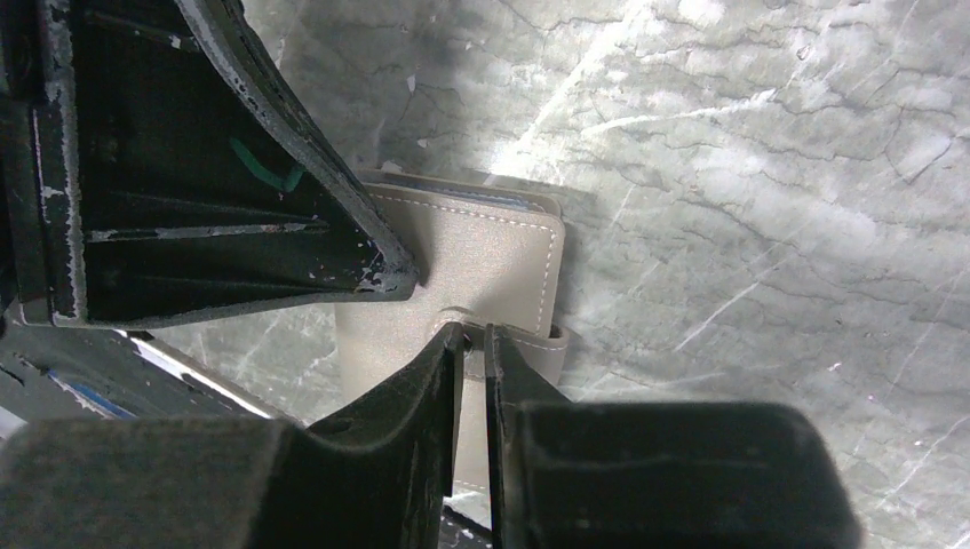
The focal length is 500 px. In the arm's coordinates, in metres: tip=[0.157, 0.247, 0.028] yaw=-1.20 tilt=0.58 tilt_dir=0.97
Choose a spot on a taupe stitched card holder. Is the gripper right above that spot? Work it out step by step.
Taupe stitched card holder: at (483, 233)
Going straight down, the gripper lands at: (500, 304)
Offset right in the image: about 0.001 m
Offset up in the image: about 0.030 m
Image right, in the arm's axes = (cos(yaw), sin(yaw)) = (cos(-1.20), sin(-1.20)) = (0.362, -0.932)
Image up, in the arm's axes = (-sin(yaw), cos(yaw)) = (0.932, 0.362)
Move = offset right * image right + offset up * image up = 0.001 * (0.362, -0.932) + 0.030 * (0.932, 0.362) = (0.028, 0.010) m
Goal = tip + move = (0.157, 0.247) + (0.028, 0.010) = (0.185, 0.257) m
Distance to move = sqrt(0.028^2 + 0.010^2) = 0.030 m
Lined up (within 0.02 m)? 0.030 >= 0.02, so no
